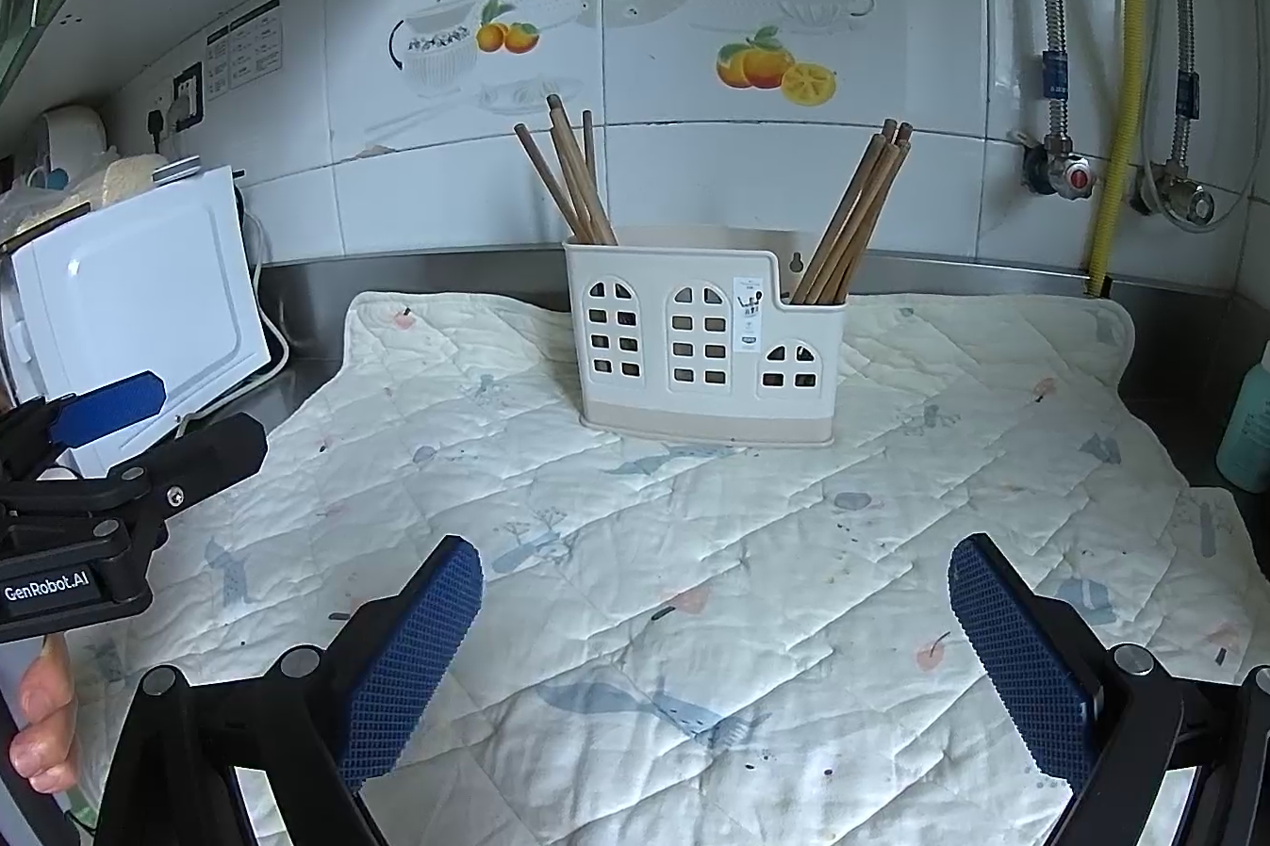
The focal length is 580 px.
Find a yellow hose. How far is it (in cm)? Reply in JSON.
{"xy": [1134, 3], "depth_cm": 29.6}
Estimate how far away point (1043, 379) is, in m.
0.47
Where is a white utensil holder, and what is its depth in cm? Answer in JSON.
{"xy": [689, 343], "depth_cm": 39.1}
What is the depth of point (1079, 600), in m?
0.25
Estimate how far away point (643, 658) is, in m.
0.25
